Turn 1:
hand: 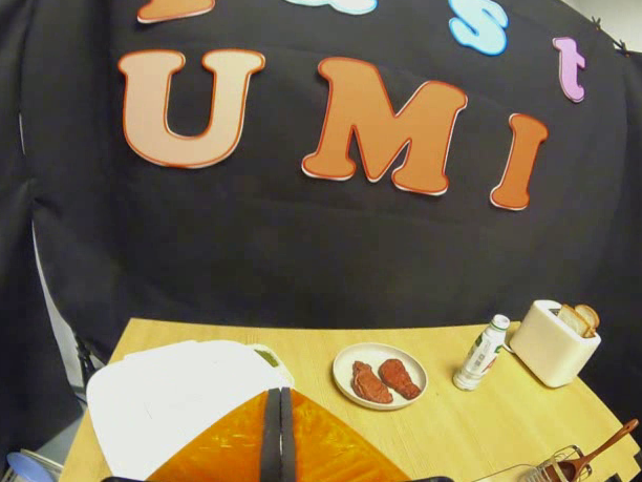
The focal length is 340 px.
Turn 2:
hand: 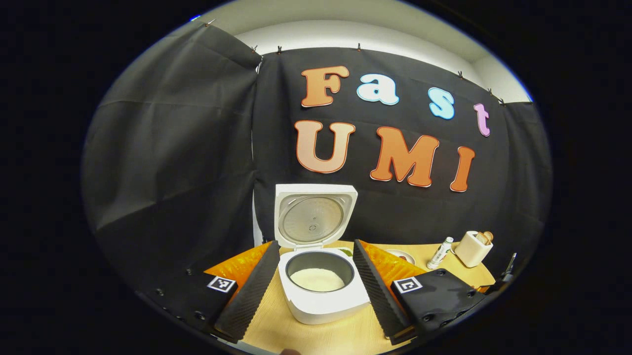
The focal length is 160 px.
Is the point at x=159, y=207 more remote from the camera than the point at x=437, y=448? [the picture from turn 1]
Yep
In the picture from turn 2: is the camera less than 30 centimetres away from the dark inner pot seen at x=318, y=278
Nope
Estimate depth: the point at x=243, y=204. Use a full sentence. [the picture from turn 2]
Judging by eye, the point at x=243, y=204 is 90.1 centimetres from the camera.
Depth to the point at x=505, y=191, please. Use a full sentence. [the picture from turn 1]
The point at x=505, y=191 has a depth from the camera of 71.2 centimetres.
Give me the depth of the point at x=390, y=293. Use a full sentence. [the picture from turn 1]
Along the camera's viewing axis, the point at x=390, y=293 is 76.8 centimetres out.
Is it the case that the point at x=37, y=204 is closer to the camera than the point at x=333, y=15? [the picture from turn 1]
Nope
